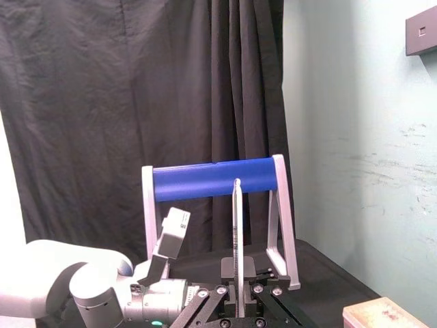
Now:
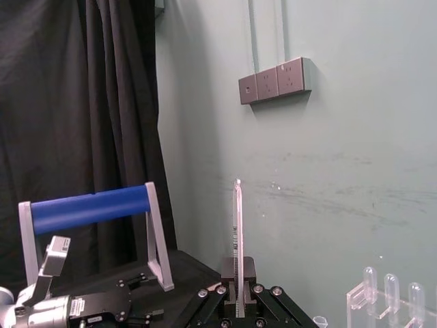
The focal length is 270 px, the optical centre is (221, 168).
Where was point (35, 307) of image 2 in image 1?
[150, 288]
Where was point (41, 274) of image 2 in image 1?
[156, 253]
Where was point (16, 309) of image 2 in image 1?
[131, 285]
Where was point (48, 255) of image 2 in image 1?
[164, 231]
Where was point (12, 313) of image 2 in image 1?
[128, 288]
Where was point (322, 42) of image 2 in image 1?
out of view
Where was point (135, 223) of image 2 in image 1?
[252, 203]
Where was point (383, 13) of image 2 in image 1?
out of view
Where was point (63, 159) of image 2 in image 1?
[185, 131]
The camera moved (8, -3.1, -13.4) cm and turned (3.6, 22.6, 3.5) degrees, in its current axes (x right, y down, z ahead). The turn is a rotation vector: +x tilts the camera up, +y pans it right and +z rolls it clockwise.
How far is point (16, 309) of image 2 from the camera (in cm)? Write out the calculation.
Same point in image 1: (131, 285)
Lens distortion: small
With the camera's turn undone = (131, 285) rotated by (-3.6, -22.6, -3.5) degrees = (-9, 350)
Shift in y = 350 - 309 = 41 px
Pixels from centre = 350 - 168 = 182 px
Depth = (focal length × move down - pixels from centre × move ahead) / shift = (270 × (-3.1) - 182 × (-13.4)) / 41 = (-837 - (-2438.8)) / 41 = 1601.8 / 41 = 39.1 cm
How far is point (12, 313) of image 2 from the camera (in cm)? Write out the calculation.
Same point in image 1: (128, 288)
Lens distortion: small
With the camera's turn undone = (128, 288) rotated by (-3.6, -22.6, -3.5) degrees = (-14, 355)
Shift in y = 355 - 313 = 42 px
Pixels from centre = 355 - 168 = 187 px
Depth = (focal length × move down - pixels from centre × move ahead) / shift = (270 × (-3.1) - 187 × (-13.4)) / 42 = (-837 - (-2505.8)) / 42 = 1668.8 / 42 = 39.7 cm
